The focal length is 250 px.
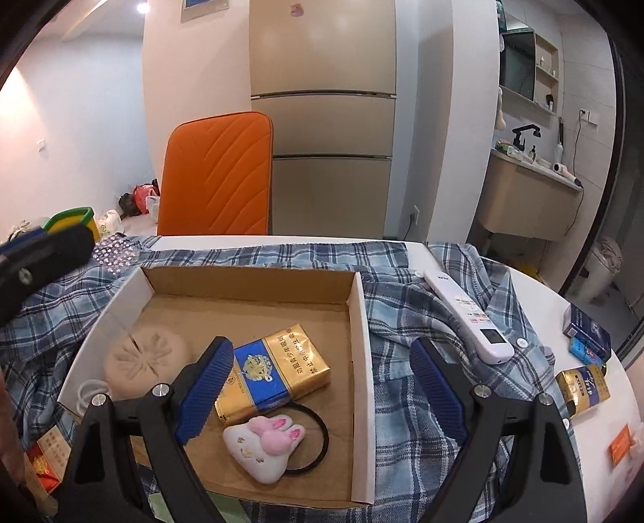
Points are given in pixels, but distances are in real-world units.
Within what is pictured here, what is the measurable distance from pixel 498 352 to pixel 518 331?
0.230 ft

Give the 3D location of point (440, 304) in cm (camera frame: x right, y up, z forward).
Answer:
(11.0, -3.0, 20.9)

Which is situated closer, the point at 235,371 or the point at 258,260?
the point at 235,371

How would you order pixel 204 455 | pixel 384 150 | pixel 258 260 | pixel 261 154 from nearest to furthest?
pixel 204 455 → pixel 258 260 → pixel 261 154 → pixel 384 150

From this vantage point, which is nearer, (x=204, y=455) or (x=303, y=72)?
(x=204, y=455)

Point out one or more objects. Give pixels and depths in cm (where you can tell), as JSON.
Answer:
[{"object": "blue plaid shirt", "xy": [422, 314], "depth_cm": 21.3}, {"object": "open cardboard box", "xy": [358, 322]}, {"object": "white remote", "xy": [467, 318], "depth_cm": 18.9}, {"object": "plush bunny hair tie", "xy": [265, 446]}]

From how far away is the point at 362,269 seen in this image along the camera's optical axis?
28.6cm

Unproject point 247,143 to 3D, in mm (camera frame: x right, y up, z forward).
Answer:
(-148, 255, 428)

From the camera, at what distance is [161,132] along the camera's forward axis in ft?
3.847

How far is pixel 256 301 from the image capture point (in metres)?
0.240

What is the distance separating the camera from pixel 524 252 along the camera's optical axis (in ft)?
5.231

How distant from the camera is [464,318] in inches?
7.49

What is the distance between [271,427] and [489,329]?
190 millimetres

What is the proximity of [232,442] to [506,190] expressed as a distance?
4.352 feet

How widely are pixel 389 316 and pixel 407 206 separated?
1320 mm

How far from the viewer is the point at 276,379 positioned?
0.158 m

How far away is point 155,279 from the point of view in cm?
23.3

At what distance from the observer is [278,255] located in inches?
12.20
